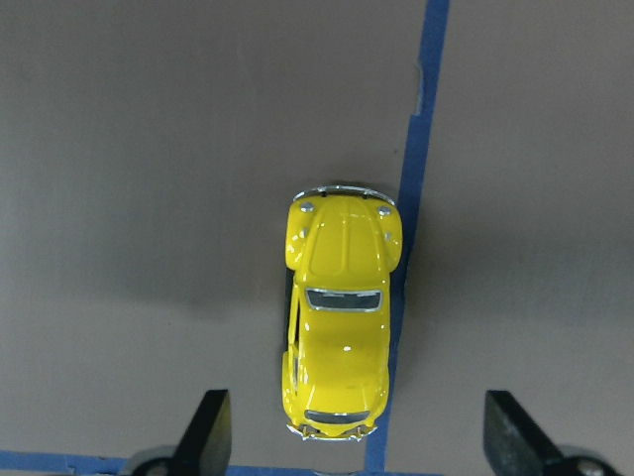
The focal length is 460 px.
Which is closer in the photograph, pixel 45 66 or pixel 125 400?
pixel 45 66

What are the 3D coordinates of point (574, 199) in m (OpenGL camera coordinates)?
(0.115, 0.018, -0.208)

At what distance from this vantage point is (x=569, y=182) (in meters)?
0.21

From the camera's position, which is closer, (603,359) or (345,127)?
(345,127)

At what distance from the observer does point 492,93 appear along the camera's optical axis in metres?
0.20

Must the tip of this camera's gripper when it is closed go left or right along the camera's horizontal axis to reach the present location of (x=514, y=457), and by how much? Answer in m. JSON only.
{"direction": "right", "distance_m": 0.041}

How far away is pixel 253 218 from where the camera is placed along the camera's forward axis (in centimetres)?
20.3

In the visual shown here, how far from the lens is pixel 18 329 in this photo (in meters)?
0.21

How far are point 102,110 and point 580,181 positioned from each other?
0.690 feet

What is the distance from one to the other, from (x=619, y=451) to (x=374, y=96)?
217 mm

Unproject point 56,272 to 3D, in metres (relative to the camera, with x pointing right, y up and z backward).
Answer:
(-0.116, -0.014, -0.203)

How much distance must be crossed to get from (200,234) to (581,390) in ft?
0.65

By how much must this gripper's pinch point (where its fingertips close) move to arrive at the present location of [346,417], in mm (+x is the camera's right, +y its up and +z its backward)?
(-2, -14, -25)

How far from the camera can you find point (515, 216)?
0.683 feet

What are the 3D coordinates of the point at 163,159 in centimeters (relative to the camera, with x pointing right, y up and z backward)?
(-6.7, 3.4, -19.6)

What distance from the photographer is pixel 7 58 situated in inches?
7.34

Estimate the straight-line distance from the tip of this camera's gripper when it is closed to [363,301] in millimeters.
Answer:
38

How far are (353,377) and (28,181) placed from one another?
6.26 inches

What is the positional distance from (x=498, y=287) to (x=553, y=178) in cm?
5.4

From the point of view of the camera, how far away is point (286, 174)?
0.20m

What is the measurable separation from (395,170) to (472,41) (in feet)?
0.20

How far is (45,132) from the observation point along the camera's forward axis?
192 millimetres

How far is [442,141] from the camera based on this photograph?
0.658 feet

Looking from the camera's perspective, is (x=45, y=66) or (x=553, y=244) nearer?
(x=45, y=66)

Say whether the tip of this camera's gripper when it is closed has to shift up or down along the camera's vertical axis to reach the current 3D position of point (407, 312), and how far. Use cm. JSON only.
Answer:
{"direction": "up", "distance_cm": 2.3}
